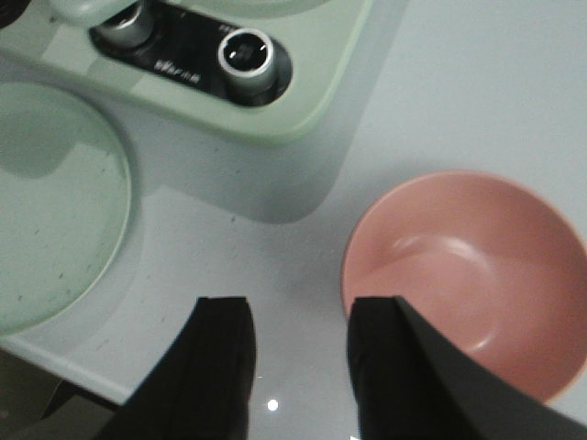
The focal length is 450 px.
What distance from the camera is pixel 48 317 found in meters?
0.297

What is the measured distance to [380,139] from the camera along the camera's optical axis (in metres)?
0.327

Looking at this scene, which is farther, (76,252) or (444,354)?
(76,252)

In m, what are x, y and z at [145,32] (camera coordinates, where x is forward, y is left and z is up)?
(0.282, 0.090, 0.109)

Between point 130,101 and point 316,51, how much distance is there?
0.124 meters

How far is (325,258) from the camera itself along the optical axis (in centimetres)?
30.9

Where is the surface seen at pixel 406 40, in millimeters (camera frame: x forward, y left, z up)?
(345, -88, 128)

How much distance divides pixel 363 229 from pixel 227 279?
10.3cm

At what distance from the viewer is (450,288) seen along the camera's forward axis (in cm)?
28.7

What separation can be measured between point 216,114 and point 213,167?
62 mm

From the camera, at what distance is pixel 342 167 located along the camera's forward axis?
324 millimetres

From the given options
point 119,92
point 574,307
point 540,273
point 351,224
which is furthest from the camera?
point 351,224

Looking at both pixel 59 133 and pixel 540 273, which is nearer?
pixel 540 273

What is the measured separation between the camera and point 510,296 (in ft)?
0.892

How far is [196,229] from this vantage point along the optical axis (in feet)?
1.045

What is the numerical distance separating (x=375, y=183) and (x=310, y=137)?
2.30 inches

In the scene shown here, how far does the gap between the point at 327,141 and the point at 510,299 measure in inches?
6.19

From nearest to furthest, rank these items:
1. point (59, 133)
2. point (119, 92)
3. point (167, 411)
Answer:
point (167, 411), point (119, 92), point (59, 133)

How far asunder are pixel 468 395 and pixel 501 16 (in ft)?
1.152

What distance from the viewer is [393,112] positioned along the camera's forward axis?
332 mm

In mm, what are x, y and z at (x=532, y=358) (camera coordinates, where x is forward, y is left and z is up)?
(243, -129, -80)

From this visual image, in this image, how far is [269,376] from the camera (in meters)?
0.294
